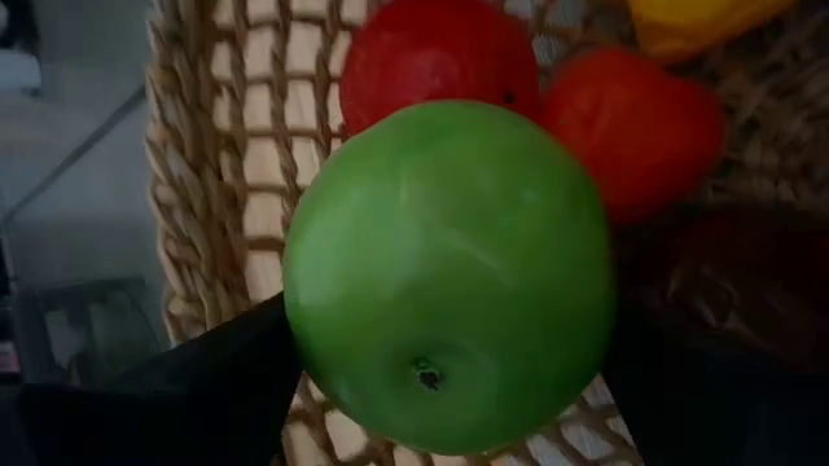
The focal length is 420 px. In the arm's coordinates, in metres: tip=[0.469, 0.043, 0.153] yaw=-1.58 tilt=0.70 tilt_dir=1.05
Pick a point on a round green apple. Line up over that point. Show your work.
Round green apple: pixel (447, 271)
Where the gripper would land: (456, 310)
Gap right in the image ≈ 0.019 m (measured in the arm's xy plane; from this camera angle, the point appears left of the landing spot)
Gap up in the image ≈ 0.014 m
Image right, in the arm's axes = (cos(yaw), sin(yaw)) = (cos(-1.58), sin(-1.58)) = (-0.009, -1.000)
Image up, in the arm's axes = (-sin(yaw), cos(yaw)) = (1.000, -0.009)
Move = gap right × image right + gap up × image up = 0.019 × (-0.009, -1.000) + 0.014 × (1.000, -0.009) = (0.014, -0.019) m
New position = tip + move = (0.469, 0.043) + (0.014, -0.019) = (0.483, 0.024) m
Length of the move = √(0.014² + (-0.019)²) = 0.024 m
Lined up to begin with (within 0.02 m)? 0.024 ≥ 0.02, so no
